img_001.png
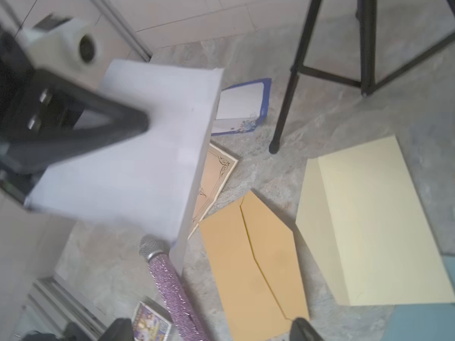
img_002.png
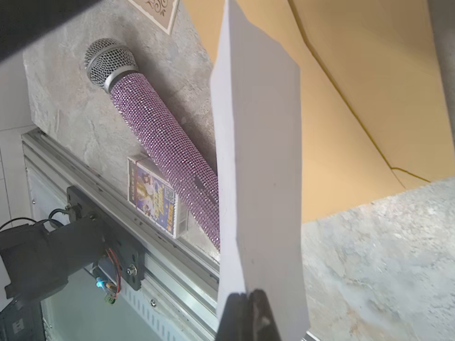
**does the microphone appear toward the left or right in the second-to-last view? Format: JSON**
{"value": "left"}

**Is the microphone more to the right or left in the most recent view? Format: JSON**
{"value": "left"}

